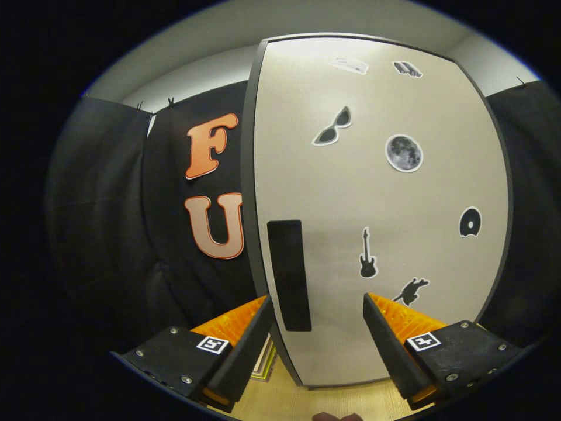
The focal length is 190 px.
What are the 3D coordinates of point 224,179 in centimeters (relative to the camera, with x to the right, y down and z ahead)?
(-22.1, -13.9, 71.9)

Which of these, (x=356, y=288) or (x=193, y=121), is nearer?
(x=356, y=288)

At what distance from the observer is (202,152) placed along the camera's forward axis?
0.752 meters

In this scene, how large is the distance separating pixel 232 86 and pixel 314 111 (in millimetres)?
897

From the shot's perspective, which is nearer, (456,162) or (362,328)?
(456,162)

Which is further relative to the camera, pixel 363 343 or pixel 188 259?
pixel 188 259

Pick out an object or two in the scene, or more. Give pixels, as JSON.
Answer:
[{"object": "light wooden floor", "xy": [298, 400]}, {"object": "striped mat", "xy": [264, 362]}]

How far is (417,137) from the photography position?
0.154 m

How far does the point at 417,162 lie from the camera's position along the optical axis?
157 millimetres

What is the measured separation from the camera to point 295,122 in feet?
0.607

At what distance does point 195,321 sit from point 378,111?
1.105 meters

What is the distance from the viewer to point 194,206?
29.47 inches

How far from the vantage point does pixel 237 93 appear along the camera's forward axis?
753mm

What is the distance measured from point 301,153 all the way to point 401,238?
14.5 cm

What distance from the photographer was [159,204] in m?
0.783

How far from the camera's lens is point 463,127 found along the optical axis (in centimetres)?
13.2

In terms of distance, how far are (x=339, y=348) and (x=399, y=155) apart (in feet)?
0.989

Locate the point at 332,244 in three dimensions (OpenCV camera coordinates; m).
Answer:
(0.052, 0.039, 0.185)
